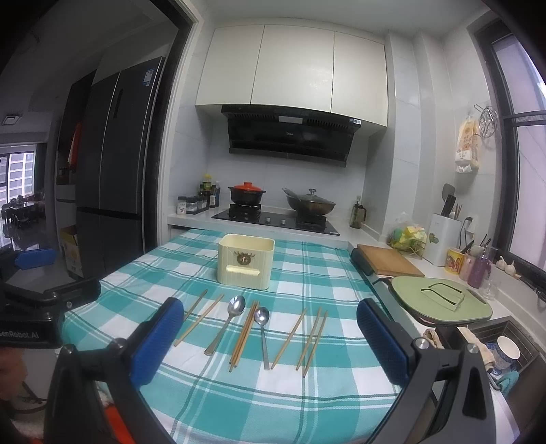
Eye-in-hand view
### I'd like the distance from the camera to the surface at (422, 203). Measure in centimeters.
93.8 cm

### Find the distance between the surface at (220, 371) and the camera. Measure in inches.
11.9 in

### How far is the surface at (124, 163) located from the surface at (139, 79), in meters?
0.585 m

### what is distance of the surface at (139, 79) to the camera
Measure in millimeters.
870 mm

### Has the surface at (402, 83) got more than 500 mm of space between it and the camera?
yes

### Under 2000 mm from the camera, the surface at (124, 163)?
yes

